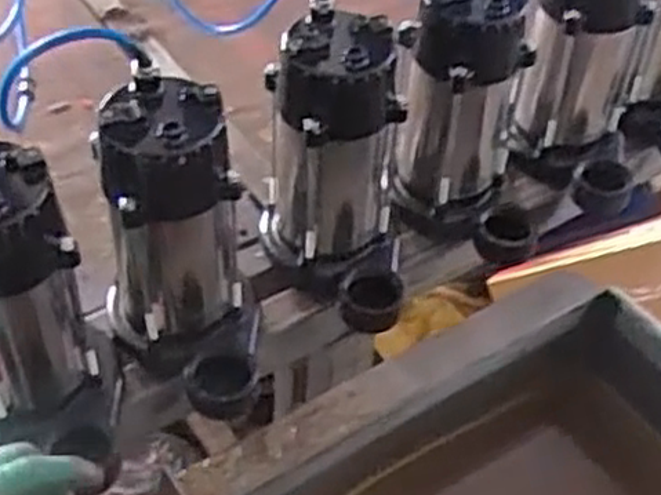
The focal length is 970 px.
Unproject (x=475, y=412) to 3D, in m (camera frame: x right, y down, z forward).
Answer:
(0.131, 0.149, 0.880)

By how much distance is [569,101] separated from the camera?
91.4 cm

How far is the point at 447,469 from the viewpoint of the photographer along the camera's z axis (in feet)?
2.968

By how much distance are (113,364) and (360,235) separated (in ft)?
0.749

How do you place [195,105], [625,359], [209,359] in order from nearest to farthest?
[195,105]
[209,359]
[625,359]

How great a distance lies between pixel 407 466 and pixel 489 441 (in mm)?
87

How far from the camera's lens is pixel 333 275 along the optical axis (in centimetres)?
83.1

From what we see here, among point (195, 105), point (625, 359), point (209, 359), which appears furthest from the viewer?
point (625, 359)

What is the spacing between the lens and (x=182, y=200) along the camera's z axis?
0.658 meters

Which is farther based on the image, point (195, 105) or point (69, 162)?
point (69, 162)

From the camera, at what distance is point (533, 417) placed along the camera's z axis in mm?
902

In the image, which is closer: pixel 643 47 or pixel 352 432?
pixel 352 432

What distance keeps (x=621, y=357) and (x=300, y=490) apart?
308 millimetres

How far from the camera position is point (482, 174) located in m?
0.930

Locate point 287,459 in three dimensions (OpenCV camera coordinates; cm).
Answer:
(-3.2, 16.1, 74.0)

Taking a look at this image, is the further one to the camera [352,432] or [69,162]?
[69,162]

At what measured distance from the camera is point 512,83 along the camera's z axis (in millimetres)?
884

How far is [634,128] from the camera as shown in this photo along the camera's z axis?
991 mm

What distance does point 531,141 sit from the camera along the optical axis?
0.947m

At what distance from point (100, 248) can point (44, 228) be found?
0.240m

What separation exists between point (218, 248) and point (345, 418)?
0.661 ft

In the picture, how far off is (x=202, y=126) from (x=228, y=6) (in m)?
0.549

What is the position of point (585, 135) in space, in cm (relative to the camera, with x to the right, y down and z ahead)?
(25.1, -11.0, 95.8)
